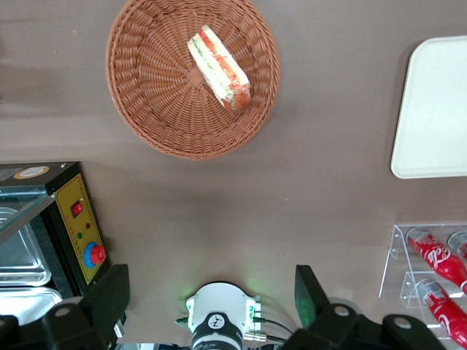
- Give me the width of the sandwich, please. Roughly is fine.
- about 5 cm
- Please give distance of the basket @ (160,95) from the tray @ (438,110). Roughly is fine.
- about 53 cm
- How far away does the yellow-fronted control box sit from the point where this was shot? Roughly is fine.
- about 61 cm
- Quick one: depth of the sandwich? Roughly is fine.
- about 43 cm
